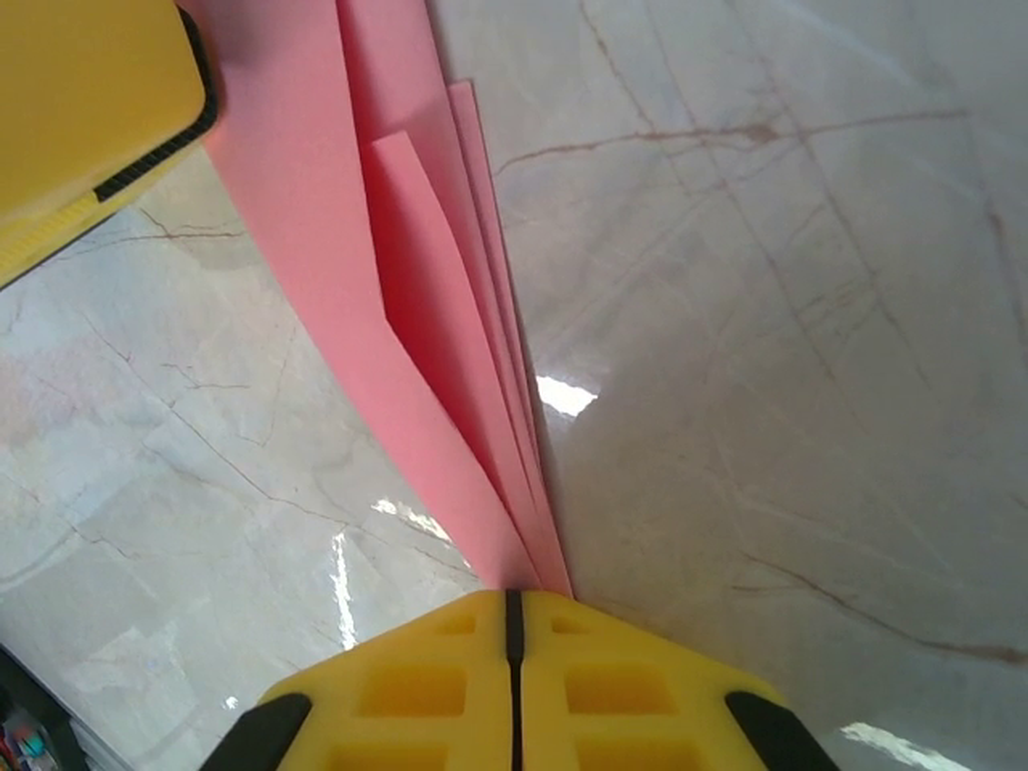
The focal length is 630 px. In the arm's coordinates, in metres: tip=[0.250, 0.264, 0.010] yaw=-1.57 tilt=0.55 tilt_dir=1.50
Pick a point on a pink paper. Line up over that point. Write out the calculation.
Pink paper: at (283, 143)
Where the gripper would land: (525, 614)
Error right in the image: about -0.036 m
Error up in the image: about 0.066 m
Image right, in the arm's axes = (cos(yaw), sin(yaw)) = (cos(-1.57), sin(-1.57)) = (0.001, -1.000)
Image up, in the arm's axes = (-sin(yaw), cos(yaw)) = (1.000, 0.001)
Move = error right * image right + error up * image up = -0.036 * (0.001, -1.000) + 0.066 * (1.000, 0.001) = (0.066, 0.036) m
New position = tip + move = (0.250, 0.264) + (0.066, 0.036) = (0.316, 0.300) m
Length of the move = sqrt(0.066^2 + 0.036^2) = 0.075 m
Lined up before moving (within 0.02 m)? 0.075 >= 0.02, so no
